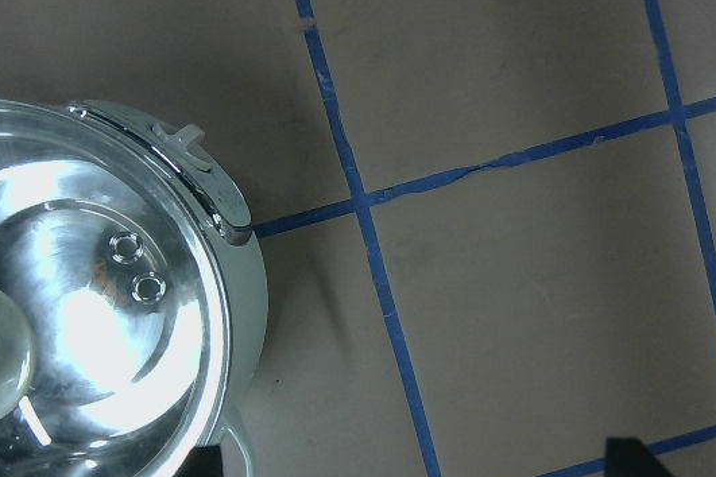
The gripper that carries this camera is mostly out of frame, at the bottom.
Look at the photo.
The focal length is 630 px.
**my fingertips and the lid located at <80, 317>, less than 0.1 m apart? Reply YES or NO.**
NO

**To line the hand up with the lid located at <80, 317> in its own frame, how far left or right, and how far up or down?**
left 0.195 m, down 0.026 m

